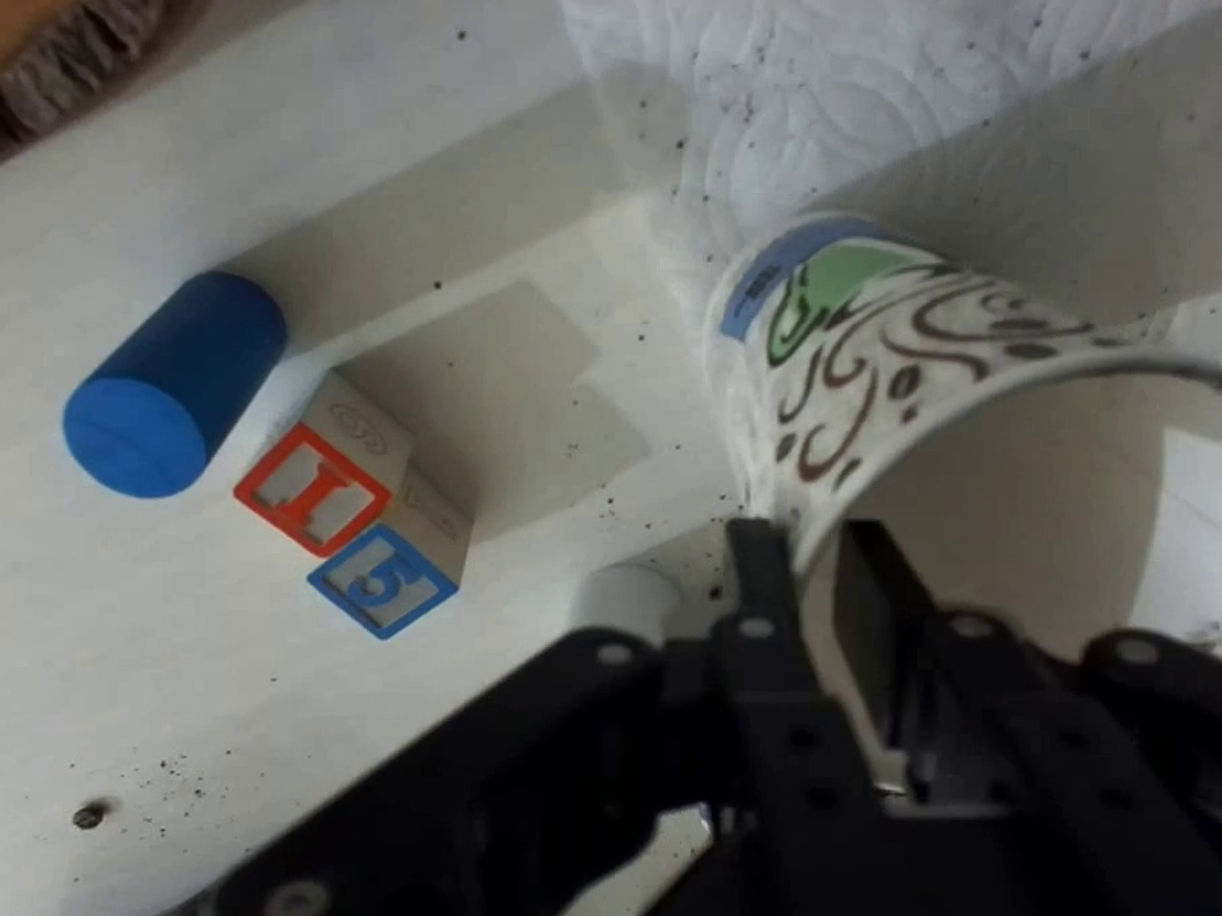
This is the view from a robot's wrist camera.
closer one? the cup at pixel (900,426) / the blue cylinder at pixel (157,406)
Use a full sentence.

In the depth comparison of the cup at pixel (900,426) and the blue cylinder at pixel (157,406), the closer one is the cup.

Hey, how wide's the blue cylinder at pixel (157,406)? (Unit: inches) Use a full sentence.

Measured across, the blue cylinder at pixel (157,406) comes to 1.1 inches.

